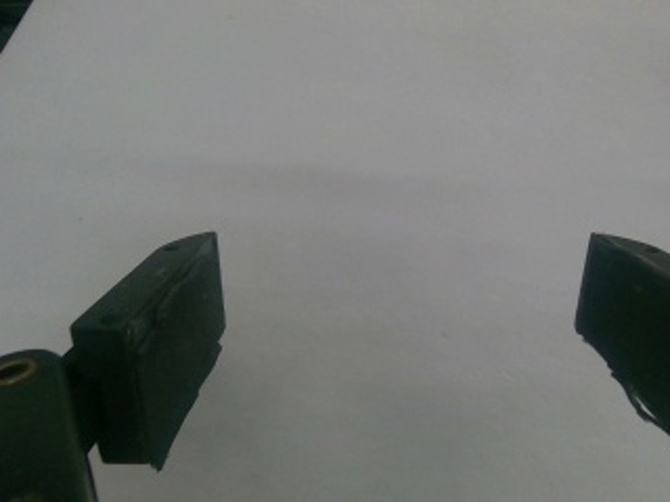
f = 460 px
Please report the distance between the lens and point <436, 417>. 12.2 cm.
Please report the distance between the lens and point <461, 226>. 15.9 cm.
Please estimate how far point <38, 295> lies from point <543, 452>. 14.5 cm.
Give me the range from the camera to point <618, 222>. 17.0 cm.
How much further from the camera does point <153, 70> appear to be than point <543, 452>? 6.4 cm.
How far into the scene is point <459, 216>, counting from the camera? 16.2 cm.
